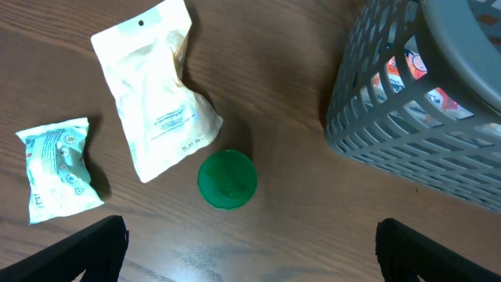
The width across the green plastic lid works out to 6.3 cm.
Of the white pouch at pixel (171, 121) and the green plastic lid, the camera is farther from the white pouch.
